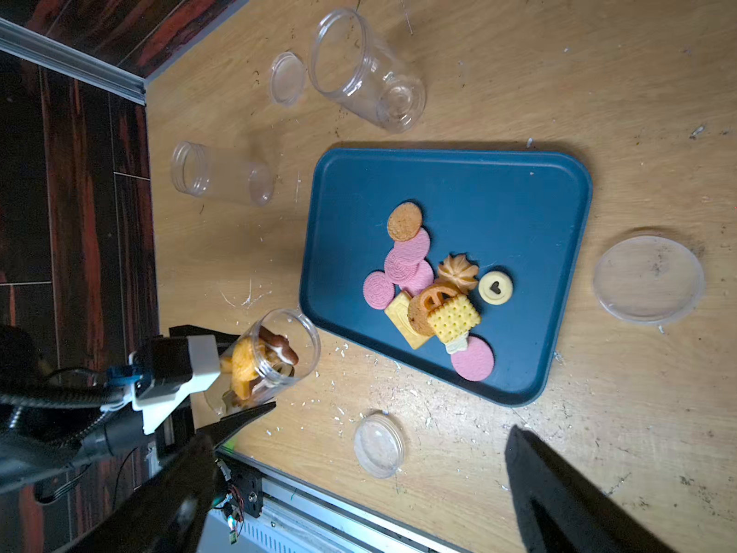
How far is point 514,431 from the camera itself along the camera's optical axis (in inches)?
3.70

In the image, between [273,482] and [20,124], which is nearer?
[273,482]

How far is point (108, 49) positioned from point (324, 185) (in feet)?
1.943

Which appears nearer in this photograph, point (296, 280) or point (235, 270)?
point (296, 280)

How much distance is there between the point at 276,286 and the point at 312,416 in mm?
188

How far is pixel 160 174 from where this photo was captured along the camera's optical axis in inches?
25.57

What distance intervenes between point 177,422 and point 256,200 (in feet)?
0.985

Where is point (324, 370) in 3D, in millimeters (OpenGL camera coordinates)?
(-63, -123, -433)

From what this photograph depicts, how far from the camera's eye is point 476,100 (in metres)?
0.311

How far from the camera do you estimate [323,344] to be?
1.414 ft

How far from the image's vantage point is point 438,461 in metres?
0.351

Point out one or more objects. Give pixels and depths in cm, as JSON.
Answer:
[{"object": "blue tray", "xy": [483, 201], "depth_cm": 30.9}, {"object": "jar", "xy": [266, 361], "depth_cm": 25.9}, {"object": "cookies", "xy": [431, 291], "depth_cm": 31.9}]

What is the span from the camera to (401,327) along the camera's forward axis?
0.355 m

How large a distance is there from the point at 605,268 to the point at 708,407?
0.114 m

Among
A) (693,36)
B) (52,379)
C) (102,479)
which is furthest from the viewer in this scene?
(102,479)

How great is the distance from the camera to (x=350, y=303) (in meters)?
0.399

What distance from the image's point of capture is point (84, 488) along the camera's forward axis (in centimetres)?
62.8

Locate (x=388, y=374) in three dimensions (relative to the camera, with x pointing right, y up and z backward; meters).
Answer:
(0.025, -0.112, -0.379)
